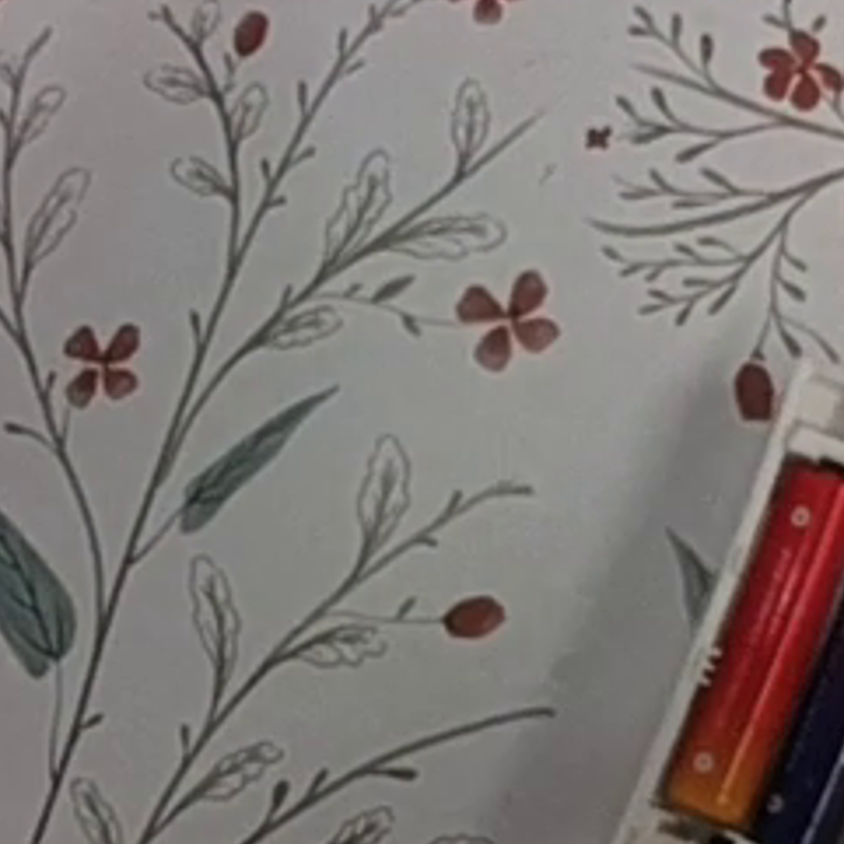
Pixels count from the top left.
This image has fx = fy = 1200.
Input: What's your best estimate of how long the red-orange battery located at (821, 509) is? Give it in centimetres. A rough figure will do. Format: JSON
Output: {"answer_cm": 4}
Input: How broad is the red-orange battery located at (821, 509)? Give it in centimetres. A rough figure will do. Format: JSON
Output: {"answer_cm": 1}
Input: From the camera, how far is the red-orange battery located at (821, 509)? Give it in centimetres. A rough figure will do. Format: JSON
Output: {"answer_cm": 14}
